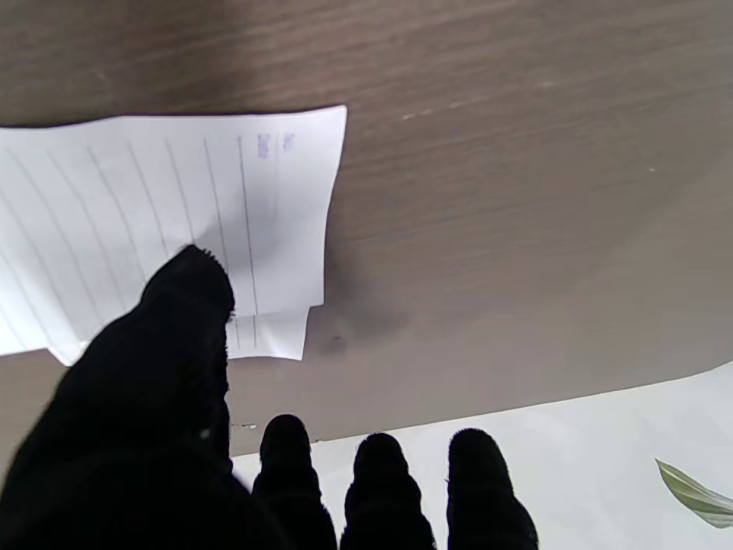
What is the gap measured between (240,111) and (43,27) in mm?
36

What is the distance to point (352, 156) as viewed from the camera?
0.105 m

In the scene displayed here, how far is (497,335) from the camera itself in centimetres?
25.4

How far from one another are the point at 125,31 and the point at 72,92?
17mm

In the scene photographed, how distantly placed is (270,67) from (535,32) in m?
0.053

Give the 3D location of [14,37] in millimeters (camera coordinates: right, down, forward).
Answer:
(-59, -40, 62)

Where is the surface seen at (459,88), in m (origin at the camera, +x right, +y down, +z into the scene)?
(0.020, -0.041, 0.097)

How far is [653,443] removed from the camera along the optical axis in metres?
0.438

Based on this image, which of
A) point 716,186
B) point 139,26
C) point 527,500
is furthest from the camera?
point 527,500

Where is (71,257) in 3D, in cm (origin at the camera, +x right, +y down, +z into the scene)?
(-8.5, -0.5, 11.0)

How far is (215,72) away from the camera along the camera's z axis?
0.255ft

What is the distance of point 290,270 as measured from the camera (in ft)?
0.468

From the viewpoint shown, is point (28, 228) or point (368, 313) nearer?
point (28, 228)

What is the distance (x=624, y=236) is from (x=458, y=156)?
10.1 cm

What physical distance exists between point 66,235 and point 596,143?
0.480 ft

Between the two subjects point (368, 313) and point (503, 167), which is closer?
point (503, 167)

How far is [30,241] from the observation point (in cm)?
10.1

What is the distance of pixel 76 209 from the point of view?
9.6 cm

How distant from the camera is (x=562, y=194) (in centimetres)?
14.2

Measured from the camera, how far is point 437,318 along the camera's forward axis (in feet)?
0.697

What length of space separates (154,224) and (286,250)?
0.041 metres

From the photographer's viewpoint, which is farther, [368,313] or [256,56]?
[368,313]

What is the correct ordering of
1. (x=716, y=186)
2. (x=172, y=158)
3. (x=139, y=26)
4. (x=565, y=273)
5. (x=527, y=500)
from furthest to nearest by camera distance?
(x=527, y=500)
(x=565, y=273)
(x=716, y=186)
(x=172, y=158)
(x=139, y=26)
